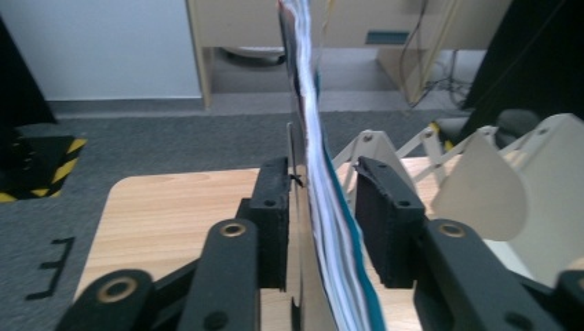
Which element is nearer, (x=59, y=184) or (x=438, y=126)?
(x=59, y=184)

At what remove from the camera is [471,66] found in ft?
6.531

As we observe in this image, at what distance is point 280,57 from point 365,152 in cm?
191.3

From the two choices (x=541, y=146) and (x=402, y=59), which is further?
(x=402, y=59)

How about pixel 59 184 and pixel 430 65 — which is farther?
pixel 430 65

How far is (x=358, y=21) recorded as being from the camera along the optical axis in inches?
54.91

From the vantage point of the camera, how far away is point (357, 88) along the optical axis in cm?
187.3

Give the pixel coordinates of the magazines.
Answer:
[313,124]

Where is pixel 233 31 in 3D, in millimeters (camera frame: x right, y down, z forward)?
(-270, -614, 1360)

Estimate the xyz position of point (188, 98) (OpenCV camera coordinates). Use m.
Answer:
(-0.552, -0.353, 1.575)

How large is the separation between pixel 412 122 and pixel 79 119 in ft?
5.808

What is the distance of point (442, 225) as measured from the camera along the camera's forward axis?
0.072m

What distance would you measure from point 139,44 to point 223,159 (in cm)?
63.9

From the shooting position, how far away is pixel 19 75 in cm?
122.6

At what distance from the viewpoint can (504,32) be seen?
1264mm

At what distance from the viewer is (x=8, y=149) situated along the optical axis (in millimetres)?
1192

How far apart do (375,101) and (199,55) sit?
1.021 meters

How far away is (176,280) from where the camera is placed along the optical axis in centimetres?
6.4
